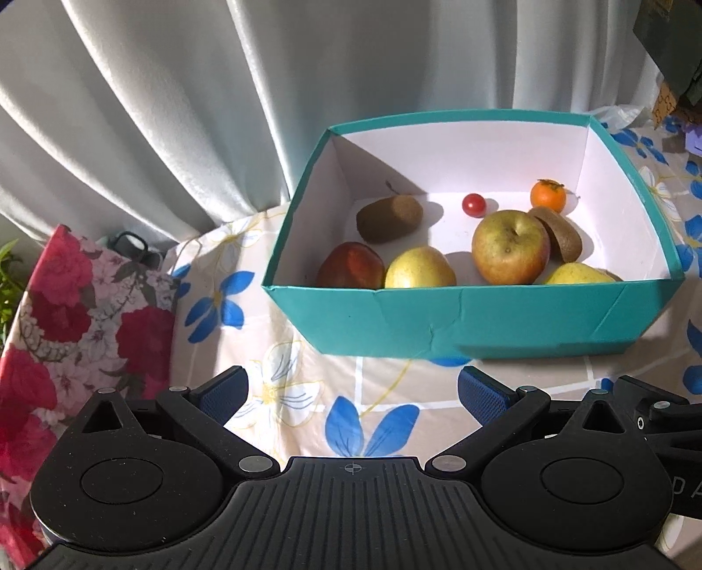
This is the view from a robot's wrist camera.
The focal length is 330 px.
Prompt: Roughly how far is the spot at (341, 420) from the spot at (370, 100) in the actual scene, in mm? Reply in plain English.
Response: As the crow flies, the spot at (341, 420) to the spot at (370, 100) is 354 millimeters.

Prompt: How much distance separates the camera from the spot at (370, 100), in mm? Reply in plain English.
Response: The spot at (370, 100) has a depth from the camera of 354 millimeters.

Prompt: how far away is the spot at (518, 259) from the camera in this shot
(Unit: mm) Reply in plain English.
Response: Judging by eye, the spot at (518, 259) is 233 millimeters from the camera.

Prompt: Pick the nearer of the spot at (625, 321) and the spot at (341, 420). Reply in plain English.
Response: Looking at the spot at (625, 321) and the spot at (341, 420), the camera sits closer to the spot at (625, 321).

